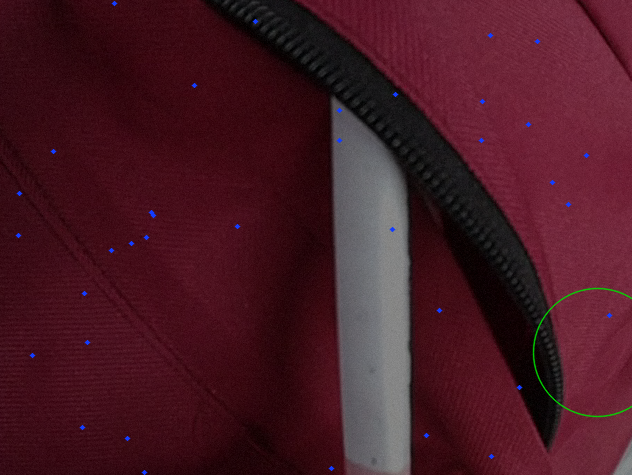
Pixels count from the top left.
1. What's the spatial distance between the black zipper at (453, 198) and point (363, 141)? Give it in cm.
1.6 cm
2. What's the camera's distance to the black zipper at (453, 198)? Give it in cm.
6.8 cm
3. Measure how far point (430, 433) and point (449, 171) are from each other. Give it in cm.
7.2 cm
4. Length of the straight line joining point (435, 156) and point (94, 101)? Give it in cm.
7.1 cm
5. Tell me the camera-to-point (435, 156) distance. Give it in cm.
6.7 cm
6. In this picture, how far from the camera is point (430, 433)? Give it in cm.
10.8 cm
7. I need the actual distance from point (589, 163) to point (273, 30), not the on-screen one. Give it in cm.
11.0 cm
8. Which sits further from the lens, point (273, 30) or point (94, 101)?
Point (94, 101)
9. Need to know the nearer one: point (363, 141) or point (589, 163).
Point (363, 141)
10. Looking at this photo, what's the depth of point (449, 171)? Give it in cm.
6.8 cm
